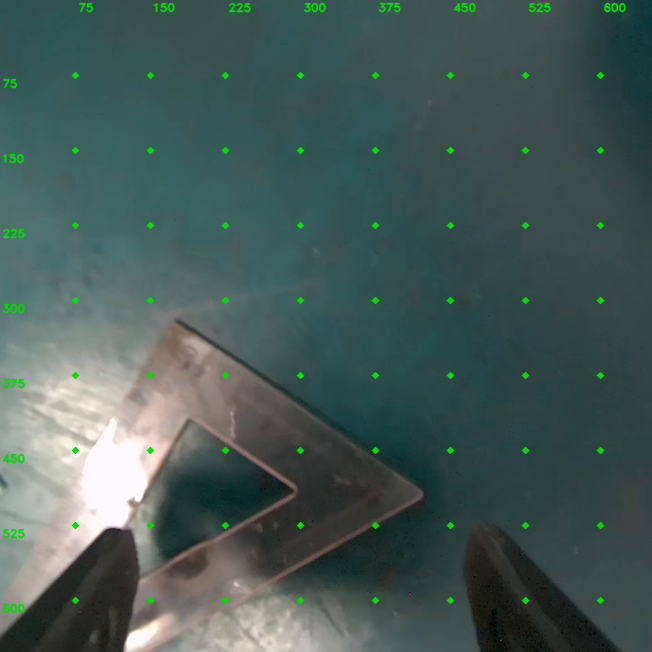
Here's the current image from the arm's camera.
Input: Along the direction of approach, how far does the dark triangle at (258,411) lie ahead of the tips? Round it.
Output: Estimated 0.03 m.
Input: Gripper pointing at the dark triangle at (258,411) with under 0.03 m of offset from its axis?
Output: Yes
